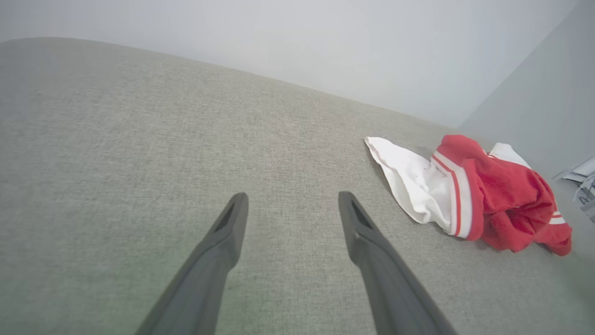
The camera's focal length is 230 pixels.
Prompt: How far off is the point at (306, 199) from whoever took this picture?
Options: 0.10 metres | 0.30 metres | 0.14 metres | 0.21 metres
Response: 0.21 metres

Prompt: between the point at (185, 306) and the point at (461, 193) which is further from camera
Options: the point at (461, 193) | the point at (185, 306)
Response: the point at (461, 193)

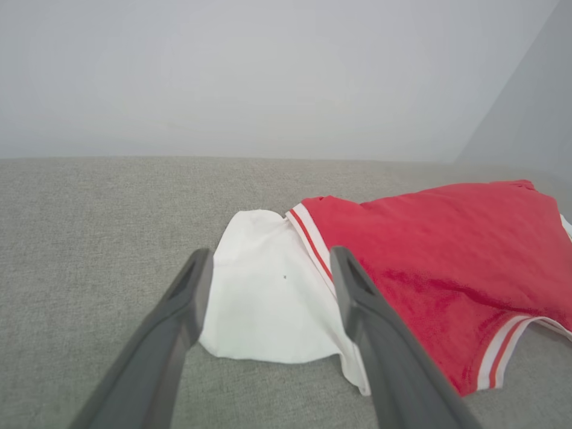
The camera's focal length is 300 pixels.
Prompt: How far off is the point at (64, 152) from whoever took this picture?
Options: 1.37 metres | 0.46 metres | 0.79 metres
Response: 0.46 metres

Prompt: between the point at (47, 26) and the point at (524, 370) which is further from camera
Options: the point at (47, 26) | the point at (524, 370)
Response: the point at (47, 26)

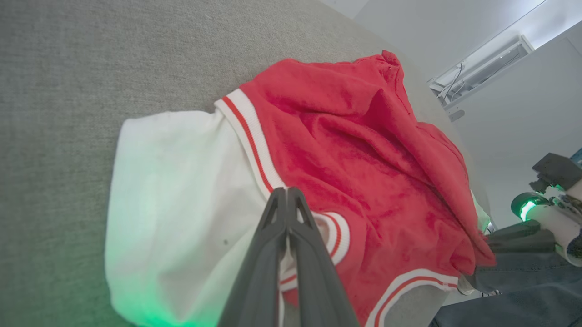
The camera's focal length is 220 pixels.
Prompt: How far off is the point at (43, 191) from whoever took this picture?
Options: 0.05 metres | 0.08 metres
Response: 0.08 metres

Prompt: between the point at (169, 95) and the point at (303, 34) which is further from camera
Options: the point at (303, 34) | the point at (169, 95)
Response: the point at (303, 34)

